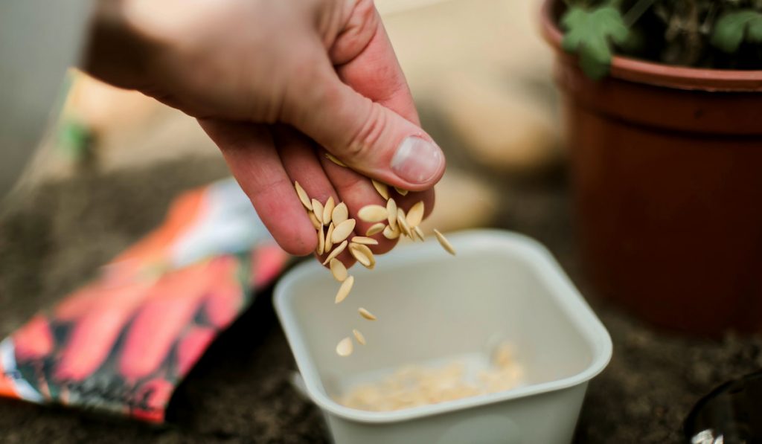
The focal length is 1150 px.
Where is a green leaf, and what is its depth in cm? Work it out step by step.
Location: (593, 36)
Endpoints: (591, 9), (597, 79)
Apparent size = sqrt((597 - 591)**2 + (79 - 9)**2) = 70 px
True size ~ 3.0 cm
Depth = focal length * true size / apparent size = 1150 * 3.0 / 70 = 49.3 cm
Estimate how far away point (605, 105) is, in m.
0.518
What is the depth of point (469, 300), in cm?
53.1
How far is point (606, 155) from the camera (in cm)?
53.6
